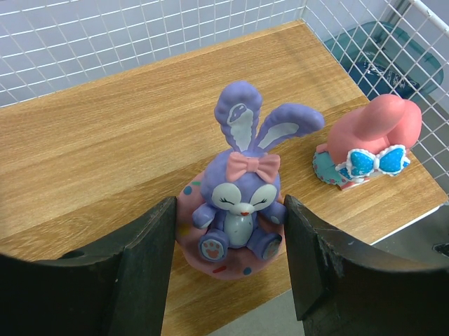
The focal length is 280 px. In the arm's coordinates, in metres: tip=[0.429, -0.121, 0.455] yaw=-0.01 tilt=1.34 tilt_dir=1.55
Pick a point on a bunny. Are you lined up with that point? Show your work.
Bunny: at (240, 185)
Where the gripper would land if lowered vertically: (229, 203)
Offset right in the image ≈ 0.003 m
Offset up in the image ≈ -0.005 m (measured parallel to the ground, though from here the point appears above the landing spot)
Image right, in the arm's axes = (cos(yaw), sin(yaw)) = (cos(-0.01), sin(-0.01)) = (1.000, -0.010)
Image up, in the arm's axes = (-sin(yaw), cos(yaw)) = (0.010, 1.000)
Move = offset right × image right + offset up × image up = 0.003 × (1.000, -0.010) + (-0.005) × (0.010, 1.000) = (0.003, -0.005) m
Goal = tip + move = (0.429, -0.121) + (0.003, -0.005) = (0.432, -0.126) m
Length of the move = √(0.003² + (-0.005)²) = 0.006 m
Lined up (within 0.02 m)? 0.006 < 0.02, so yes
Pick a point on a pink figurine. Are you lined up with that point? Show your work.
Pink figurine: at (370, 141)
Where the gripper would land if lowered vertically: (229, 203)
Offset right in the image ≈ 0.068 m
Offset up in the image ≈ 0.023 m
Image right, in the arm's axes = (cos(yaw), sin(yaw)) = (cos(-0.01), sin(-0.01)) = (1.000, -0.010)
Image up, in the arm's axes = (-sin(yaw), cos(yaw)) = (0.010, 1.000)
Move = offset right × image right + offset up × image up = 0.068 × (1.000, -0.010) + 0.023 × (0.010, 1.000) = (0.068, 0.022) m
Goal = tip + move = (0.429, -0.121) + (0.068, 0.022) = (0.497, -0.099) m
Length of the move = √(0.068² + 0.022²) = 0.071 m
Lined up (within 0.02 m)? 0.071 ≥ 0.02, so no
